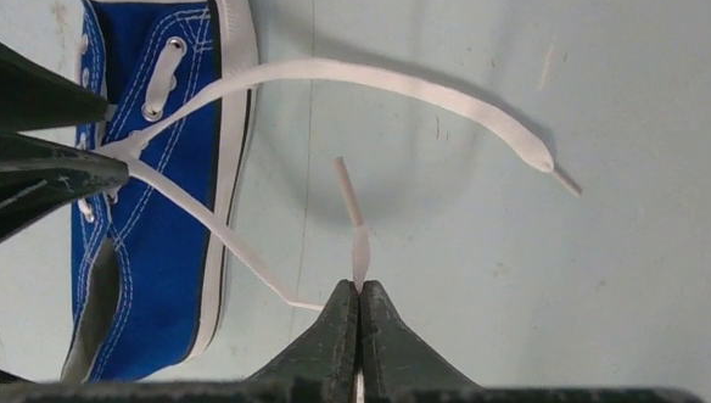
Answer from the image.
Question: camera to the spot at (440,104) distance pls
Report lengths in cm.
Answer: 25.2

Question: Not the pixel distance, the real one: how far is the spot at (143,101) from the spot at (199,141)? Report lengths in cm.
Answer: 3.2

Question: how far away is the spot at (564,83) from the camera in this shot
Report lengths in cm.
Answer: 23.2

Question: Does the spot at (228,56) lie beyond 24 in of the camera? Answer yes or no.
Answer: No

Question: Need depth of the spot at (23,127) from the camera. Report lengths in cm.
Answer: 22.1

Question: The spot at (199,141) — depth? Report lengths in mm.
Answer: 265

